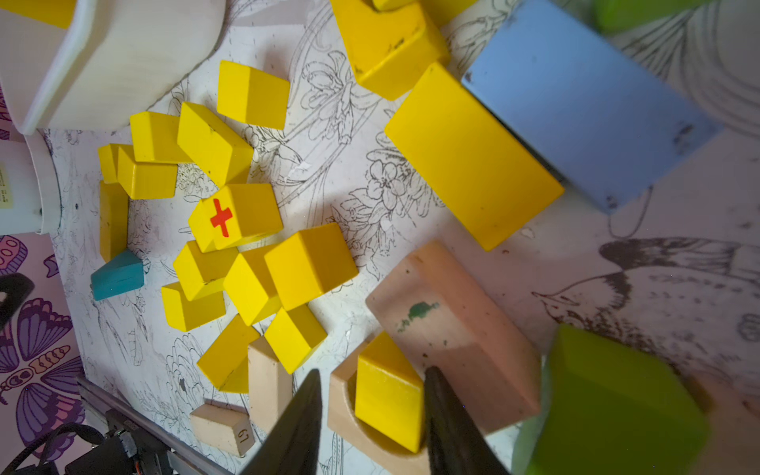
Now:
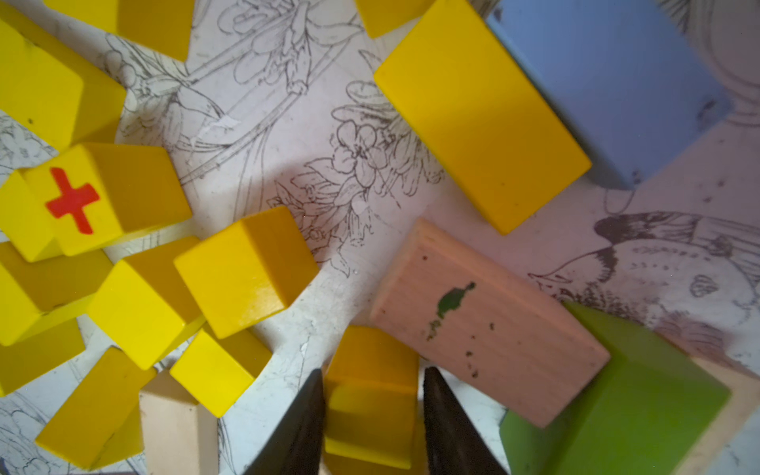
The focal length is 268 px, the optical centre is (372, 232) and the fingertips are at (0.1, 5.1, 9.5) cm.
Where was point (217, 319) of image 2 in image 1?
[284, 297]
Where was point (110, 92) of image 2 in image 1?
[245, 152]
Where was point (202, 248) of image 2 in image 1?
[278, 249]
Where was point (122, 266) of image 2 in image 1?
[240, 257]
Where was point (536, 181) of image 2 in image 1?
[511, 206]
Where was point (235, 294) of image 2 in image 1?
[294, 281]
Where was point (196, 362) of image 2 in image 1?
[279, 331]
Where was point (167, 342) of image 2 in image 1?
[258, 310]
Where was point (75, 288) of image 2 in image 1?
[220, 270]
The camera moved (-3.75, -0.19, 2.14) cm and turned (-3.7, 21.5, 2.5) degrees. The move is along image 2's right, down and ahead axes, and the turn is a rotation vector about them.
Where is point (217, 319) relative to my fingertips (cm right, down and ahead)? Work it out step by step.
Same point in image 1: (284, 297)
Lens distortion: small
Without the rotation = (284, 297) rotated by (3.7, -21.5, -2.5) degrees = (156, 298)
Disparity in x = 156 - 217 = -61 px
Pixels from centre = 156 - 372 = -216 px
Depth = (focal length * move right - pixels from centre * move ahead) / disparity = (268 * (-3.75) - (-216) * 2.14) / (-61) = (-1005 - (-462.24)) / (-61) = -542.76 / (-61) = 8.9 cm
Right of the camera: about -5.1 cm
Down from the camera: about 2.7 cm
Offset = (right, down, depth) - fingertips = (-5.1, 2.7, 8.9) - (0.1, 5.1, 9.5) = (-5.2, -2.4, -0.6) cm
Between the fingers? no
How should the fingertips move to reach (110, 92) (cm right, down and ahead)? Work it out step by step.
Same point in image 1: (245, 152)
Lens distortion: small
Without the rotation = (245, 152) rotated by (3.7, -21.5, -2.5) degrees = (74, 113)
Disparity in x = 74 - 110 = -36 px
Pixels from centre = 74 - 372 = -298 px
Depth = (focal length * move right - pixels from centre * move ahead) / disparity = (268 * (-3.75) - (-298) * 2.14) / (-36) = (-1005 - (-637.72)) / (-36) = -367.28 / (-36) = 10.2 cm
Right of the camera: about -10.0 cm
Down from the camera: about -4.9 cm
Offset = (right, down, depth) - fingertips = (-10.0, -4.9, 10.2) - (0.1, 5.1, 9.5) = (-10.1, -10.0, 0.7) cm
Between the fingers? no
